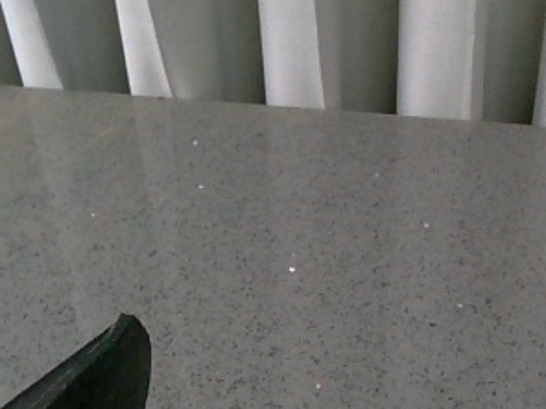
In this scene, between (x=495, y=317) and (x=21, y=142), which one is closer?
(x=495, y=317)

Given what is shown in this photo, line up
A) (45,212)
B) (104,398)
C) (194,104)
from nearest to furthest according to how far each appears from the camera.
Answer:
(104,398) → (45,212) → (194,104)

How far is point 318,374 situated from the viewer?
1.365ft

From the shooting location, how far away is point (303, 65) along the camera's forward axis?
68.8 centimetres

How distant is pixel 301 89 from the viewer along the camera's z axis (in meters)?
0.707

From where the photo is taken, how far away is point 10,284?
1.663 ft

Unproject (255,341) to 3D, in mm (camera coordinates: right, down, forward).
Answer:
(-9, 81, 444)

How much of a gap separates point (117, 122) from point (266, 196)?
19.9 centimetres

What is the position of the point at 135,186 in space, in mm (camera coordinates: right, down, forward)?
(-107, -14, 606)

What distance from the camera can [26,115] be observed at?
2.396 feet

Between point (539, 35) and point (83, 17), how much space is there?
43.7 centimetres

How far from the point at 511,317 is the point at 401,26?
319mm

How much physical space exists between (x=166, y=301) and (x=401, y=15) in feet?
1.118

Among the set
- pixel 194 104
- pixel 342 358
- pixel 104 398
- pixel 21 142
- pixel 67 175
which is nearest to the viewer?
pixel 104 398

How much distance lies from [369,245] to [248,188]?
0.123 meters

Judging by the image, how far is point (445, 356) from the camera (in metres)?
0.420

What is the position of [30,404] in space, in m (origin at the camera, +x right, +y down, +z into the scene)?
(-0.026, 0.021, 0.083)

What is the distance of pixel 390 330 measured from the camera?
1.451 feet

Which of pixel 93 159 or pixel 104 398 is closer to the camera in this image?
pixel 104 398

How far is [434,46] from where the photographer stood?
646 millimetres

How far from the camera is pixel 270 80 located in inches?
28.19

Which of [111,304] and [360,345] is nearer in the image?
[360,345]

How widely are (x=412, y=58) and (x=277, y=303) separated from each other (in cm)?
30.4
